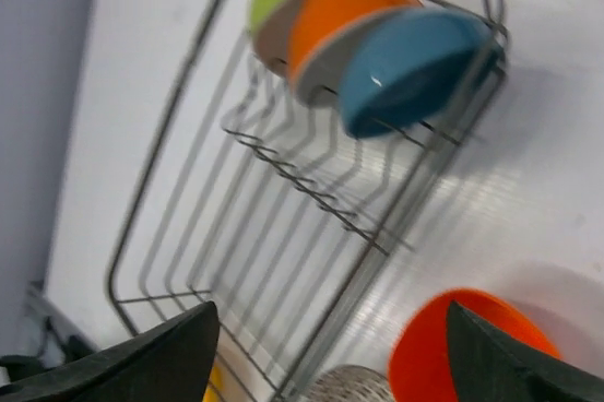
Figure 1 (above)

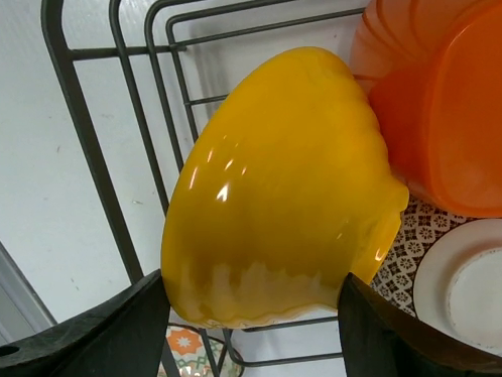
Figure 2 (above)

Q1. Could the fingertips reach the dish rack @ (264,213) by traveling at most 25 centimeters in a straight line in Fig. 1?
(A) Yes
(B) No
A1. B

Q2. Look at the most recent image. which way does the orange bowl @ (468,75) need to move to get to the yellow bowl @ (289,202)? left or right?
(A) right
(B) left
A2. B

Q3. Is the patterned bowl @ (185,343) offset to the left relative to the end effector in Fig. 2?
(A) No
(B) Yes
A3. B

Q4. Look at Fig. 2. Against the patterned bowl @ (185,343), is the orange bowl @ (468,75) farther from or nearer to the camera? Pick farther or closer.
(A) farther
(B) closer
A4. B

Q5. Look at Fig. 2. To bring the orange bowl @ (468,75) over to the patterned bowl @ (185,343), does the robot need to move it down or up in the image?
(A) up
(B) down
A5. B

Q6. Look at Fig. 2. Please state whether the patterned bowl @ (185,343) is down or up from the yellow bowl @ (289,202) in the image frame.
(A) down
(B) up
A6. A

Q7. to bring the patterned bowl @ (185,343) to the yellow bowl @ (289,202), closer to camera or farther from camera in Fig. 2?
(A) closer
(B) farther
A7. A

